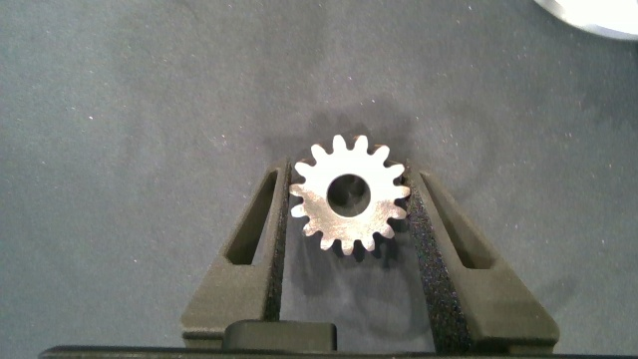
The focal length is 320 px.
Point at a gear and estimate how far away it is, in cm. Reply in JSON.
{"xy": [349, 164], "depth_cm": 11.4}
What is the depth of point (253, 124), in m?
0.14
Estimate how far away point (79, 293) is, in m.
0.15
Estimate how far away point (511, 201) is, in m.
0.14
